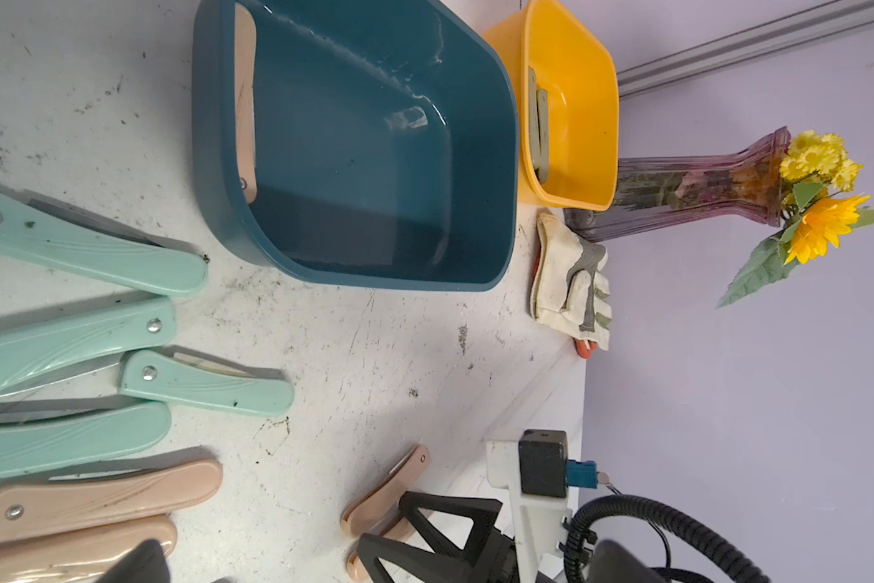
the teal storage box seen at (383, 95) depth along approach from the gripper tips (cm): 29.5
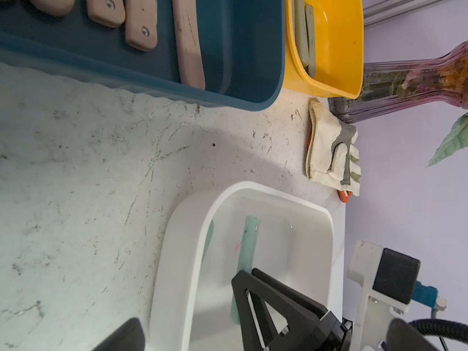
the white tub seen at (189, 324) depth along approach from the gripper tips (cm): 4.4
